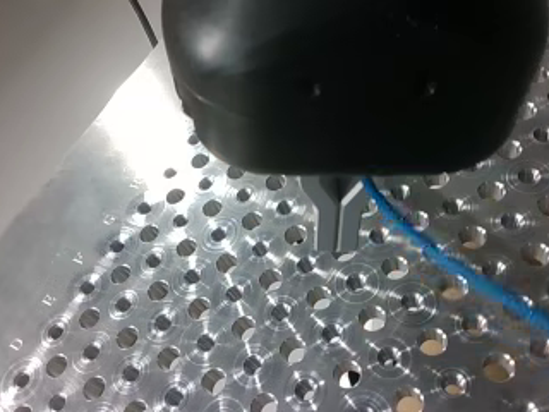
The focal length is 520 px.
Looking at this photo, is the spot at (18, 285) or the spot at (505, 148) farther from where the picture was taken? Answer: The spot at (18, 285).
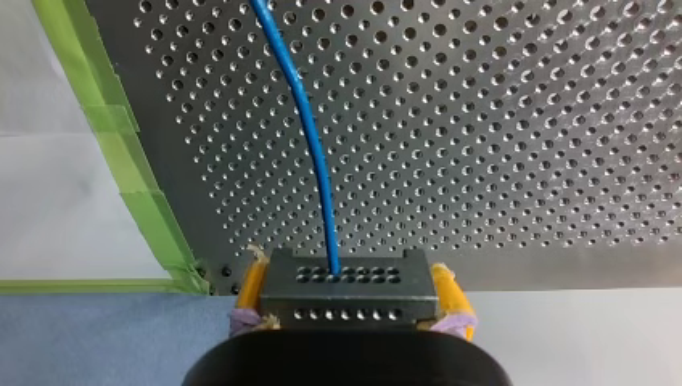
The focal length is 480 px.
Looking at this photo, is the spot at (185, 143) or the spot at (208, 225) farther from where the picture was taken? Answer: The spot at (208, 225).
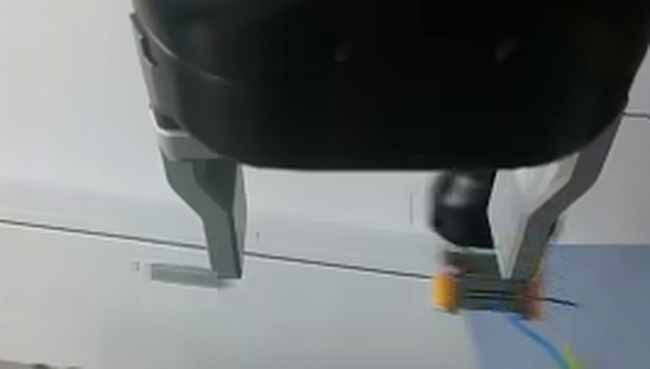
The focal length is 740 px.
Looking at this photo, is the spot at (52, 45) or the spot at (345, 301) farther from where the picture was taken? Answer: The spot at (52, 45).
